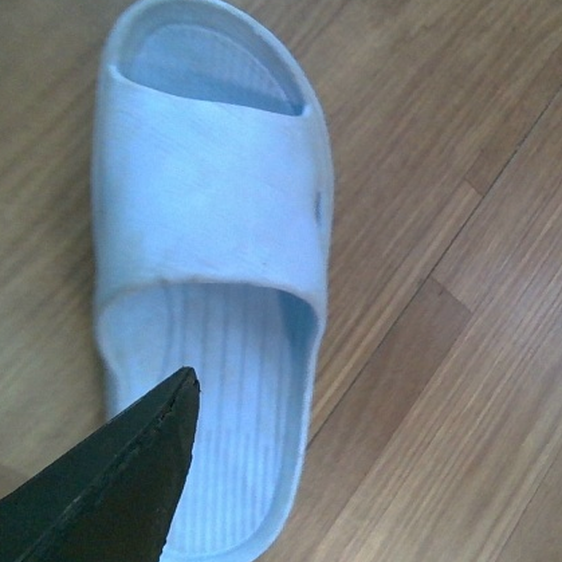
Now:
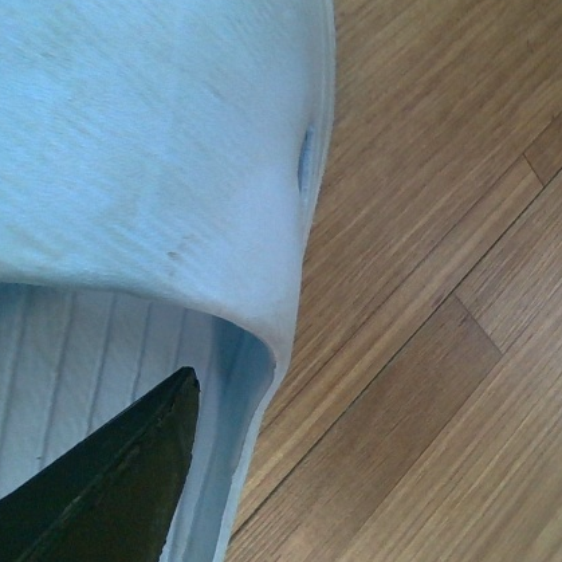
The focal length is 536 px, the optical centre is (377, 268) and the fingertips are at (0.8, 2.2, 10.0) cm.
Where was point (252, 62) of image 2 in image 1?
[284, 164]
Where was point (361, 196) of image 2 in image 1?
[358, 222]
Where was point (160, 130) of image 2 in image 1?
[249, 208]
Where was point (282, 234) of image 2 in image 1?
[312, 249]
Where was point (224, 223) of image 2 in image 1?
[284, 247]
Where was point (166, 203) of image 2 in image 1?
[258, 240]
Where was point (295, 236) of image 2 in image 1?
[319, 250]
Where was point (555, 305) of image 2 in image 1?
[507, 275]
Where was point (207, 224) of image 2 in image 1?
[277, 248]
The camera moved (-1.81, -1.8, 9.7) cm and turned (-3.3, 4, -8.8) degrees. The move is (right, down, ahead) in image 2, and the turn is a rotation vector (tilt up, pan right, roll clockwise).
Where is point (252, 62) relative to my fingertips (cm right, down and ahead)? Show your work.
Same point in image 1: (284, 164)
Lens distortion: small
Corrected for the turn = (284, 164) rotated by (3.3, -4, 8.8) degrees = (263, 114)
Disparity in y = 114 - 62 = 52 px
Pixels from centre = 114 - 268 = -154 px
Depth = (focal length * move down - pixels from centre * move ahead) / disparity = (536 * (-1.8) - (-154) * 9.7) / 52 = (-964.8 - (-1493.8)) / 52 = 529 / 52 = 10.2 cm
Right of the camera = (x - centre x) * depth / focal length = (252 - 377) * 10.2 / 536 = -2.4 cm
Down from the camera = (y - centre y) * depth / focal length = (62 - 268) * 10.2 / 536 = -3.9 cm
Offset = (right, down, depth) - fingertips = (-2.4, -3.9, 10.2) - (0.8, 2.2, 10.0) = (-3.2, -6.1, 0.2) cm
Between the fingers? no
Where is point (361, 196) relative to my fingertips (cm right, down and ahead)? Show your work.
Same point in image 1: (358, 222)
Lens distortion: small
Corrected for the turn = (358, 222) rotated by (3.3, -4, 8.8) degrees = (330, 185)
Disparity in x = 330 - 361 = -31 px
Pixels from centre = 330 - 377 = -47 px
Depth = (focal length * move right - pixels from centre * move ahead) / disparity = (536 * (-1.81) - (-47) * 9.7) / (-31) = (-970.16 - (-455.9)) / (-31) = -514.26 / (-31) = 16.6 cm
Right of the camera = (x - centre x) * depth / focal length = (361 - 377) * 16.6 / 536 = -0.5 cm
Down from the camera = (y - centre y) * depth / focal length = (196 - 268) * 16.6 / 536 = -2.2 cm
Offset = (right, down, depth) - fingertips = (-0.5, -2.2, 16.6) - (0.8, 2.2, 10.0) = (-1.3, -4.4, 6.6) cm
Between the fingers? no
